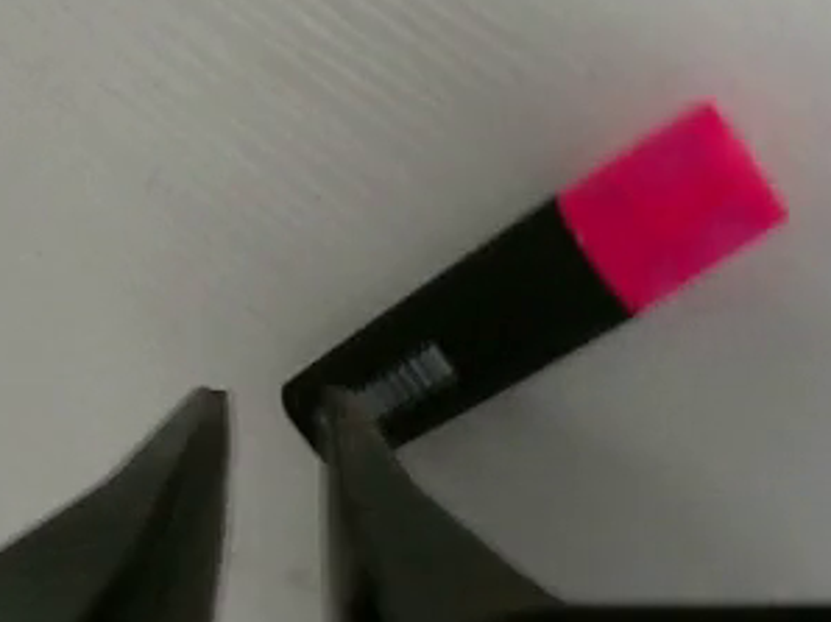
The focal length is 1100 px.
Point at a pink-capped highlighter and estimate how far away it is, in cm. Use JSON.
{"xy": [684, 196], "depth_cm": 18.6}
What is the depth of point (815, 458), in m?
0.210
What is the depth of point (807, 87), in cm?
18.9
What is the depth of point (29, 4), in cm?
22.6
